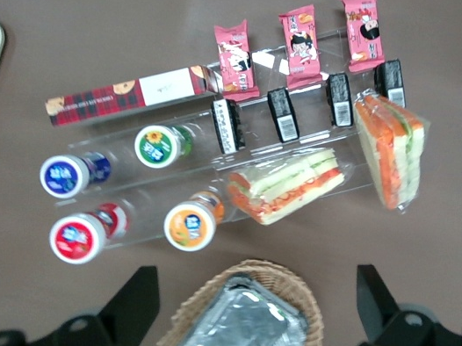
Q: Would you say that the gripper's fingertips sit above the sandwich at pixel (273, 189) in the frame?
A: no
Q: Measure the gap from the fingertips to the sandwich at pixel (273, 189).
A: 21 centimetres
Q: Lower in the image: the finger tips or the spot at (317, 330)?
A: the spot at (317, 330)
